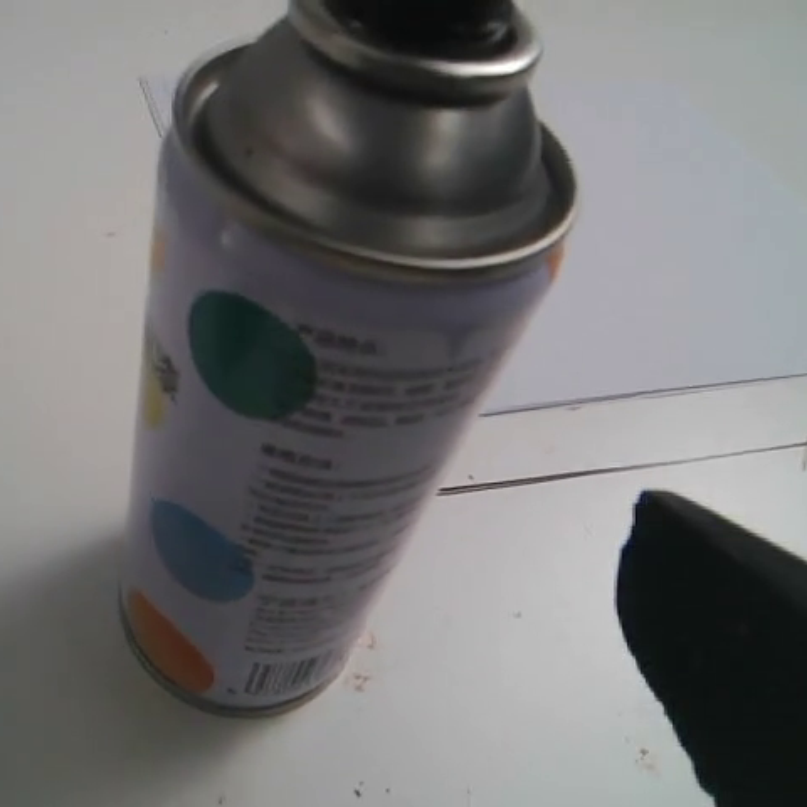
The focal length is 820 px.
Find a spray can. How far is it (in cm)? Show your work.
Pixel: (320, 422)
Endpoints: (145, 338), (499, 367)
Span in pixels = √((499 - 145)² + (367 - 338)²) = 355 px
Real span ≈ 5.4 cm
Distance from the camera = focal length · real span / span in pixels = 820 · 5.4 / 355 = 12.5 cm
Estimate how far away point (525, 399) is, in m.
0.283
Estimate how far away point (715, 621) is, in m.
0.089
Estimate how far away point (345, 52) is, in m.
0.097
